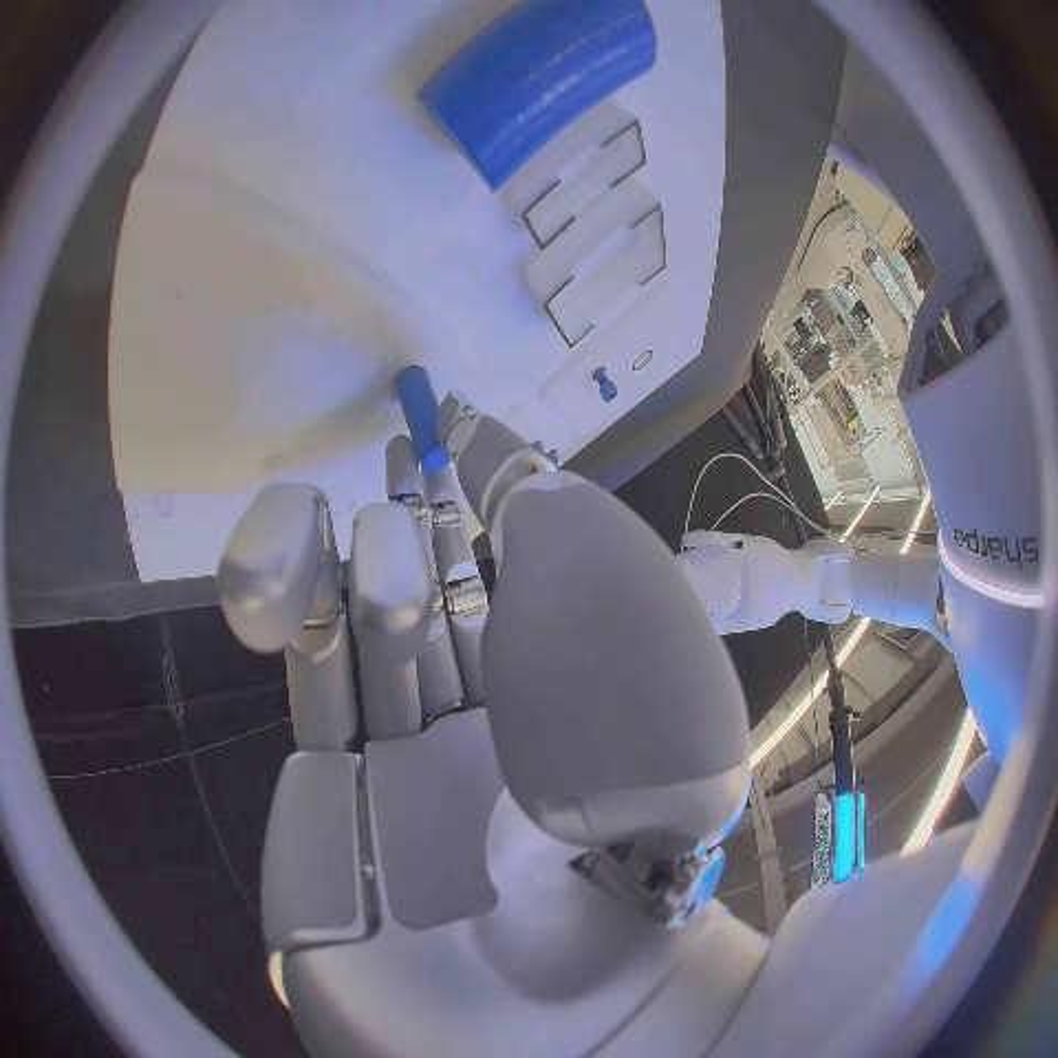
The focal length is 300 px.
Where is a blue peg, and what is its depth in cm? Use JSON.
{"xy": [422, 417], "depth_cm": 12.5}
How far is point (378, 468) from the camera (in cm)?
18.8
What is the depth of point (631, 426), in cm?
38.0
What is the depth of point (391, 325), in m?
0.112
